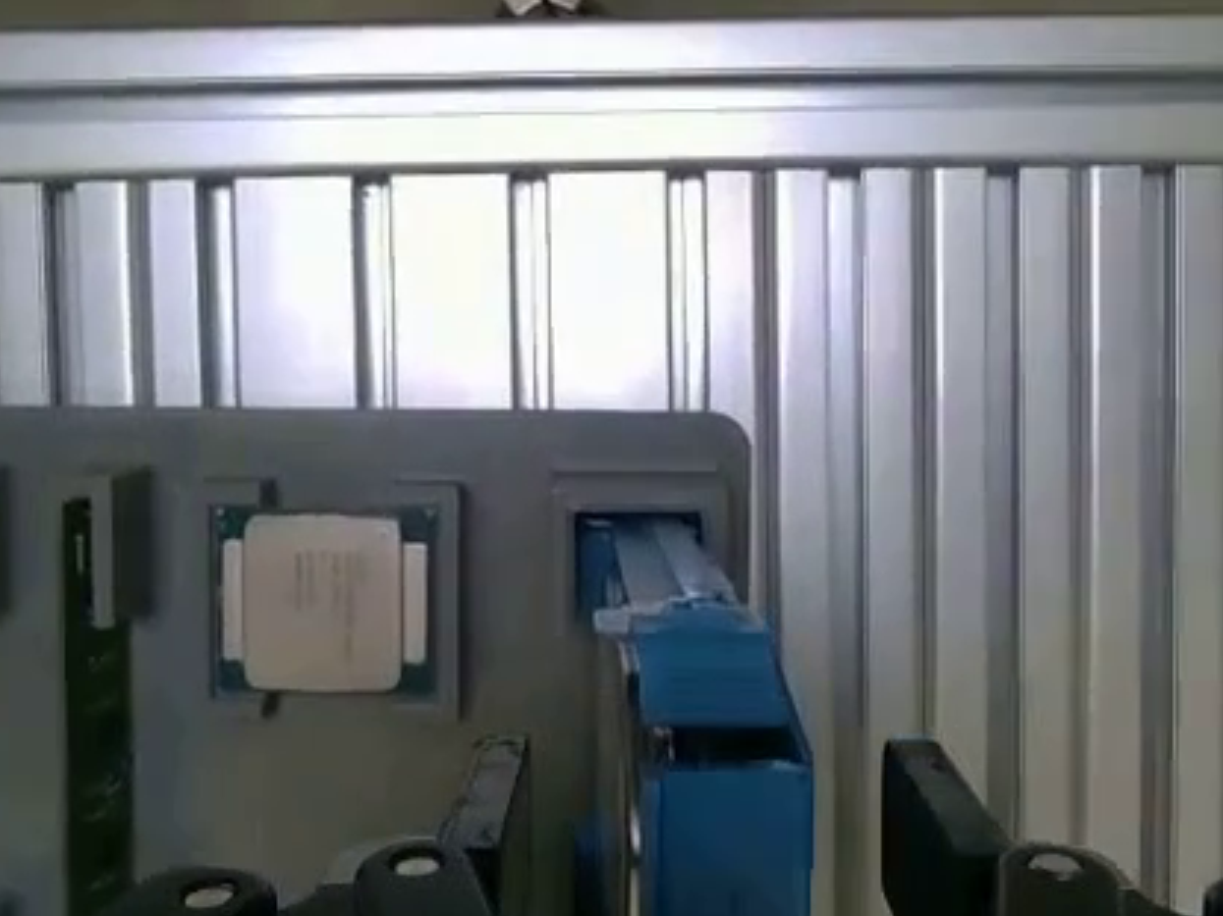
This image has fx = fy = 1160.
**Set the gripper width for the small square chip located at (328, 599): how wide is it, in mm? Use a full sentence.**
The width across the small square chip located at (328, 599) works out to 50 millimetres.

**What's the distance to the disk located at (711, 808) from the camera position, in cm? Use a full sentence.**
The distance between the lens and the disk located at (711, 808) is 13.3 centimetres.

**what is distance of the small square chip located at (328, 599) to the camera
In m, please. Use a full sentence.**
The depth of the small square chip located at (328, 599) is 0.271 metres.

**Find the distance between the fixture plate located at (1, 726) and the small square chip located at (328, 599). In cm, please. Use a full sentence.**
The distance of the fixture plate located at (1, 726) from the small square chip located at (328, 599) is about 9.4 centimetres.

